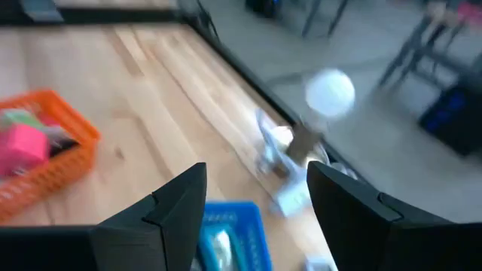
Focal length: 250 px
the blue basket located at (238, 214) alignment move from the tool axis (cm; use signs: + is right and down) ... [-1.2, 10.7]
Aim at the orange tray located at (25, 189) image vertical direction ... down
lateral correction for the orange tray located at (25, 189) ... left
the orange tray located at (25, 189) offset from the jaw tips along pointing direction (cm) ... 9.1
